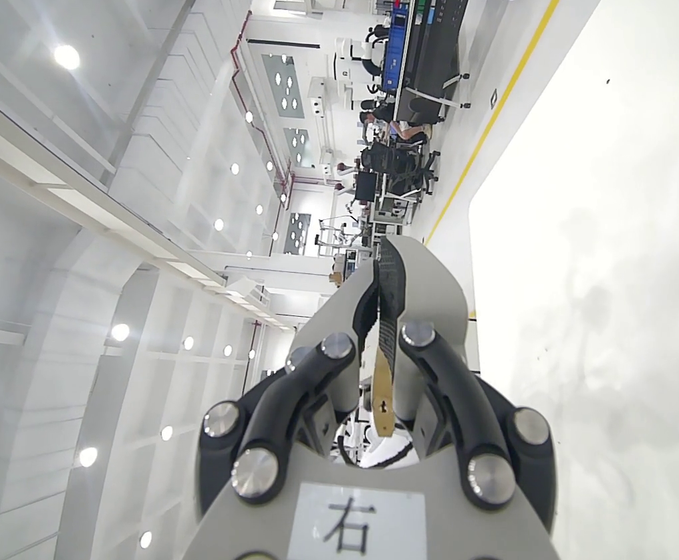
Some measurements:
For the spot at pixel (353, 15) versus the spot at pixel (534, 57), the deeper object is the spot at pixel (353, 15).
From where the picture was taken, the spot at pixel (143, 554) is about 4.08 metres away.
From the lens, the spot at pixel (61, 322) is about 2.92 metres away.
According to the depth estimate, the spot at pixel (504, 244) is 0.51 metres from the camera.
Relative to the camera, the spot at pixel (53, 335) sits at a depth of 2.88 metres.
